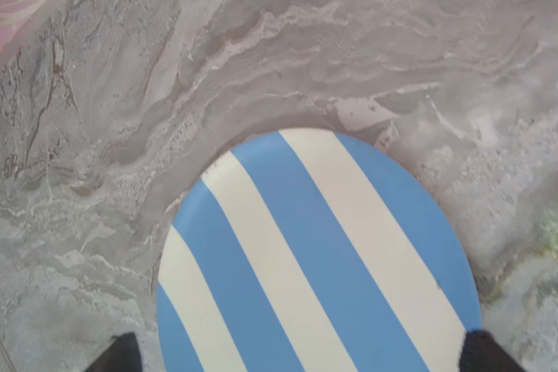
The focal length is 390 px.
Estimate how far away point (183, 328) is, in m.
0.27
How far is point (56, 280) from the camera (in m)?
0.32
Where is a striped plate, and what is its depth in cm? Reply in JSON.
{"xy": [320, 303], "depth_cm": 23.6}
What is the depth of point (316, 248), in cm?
24.2
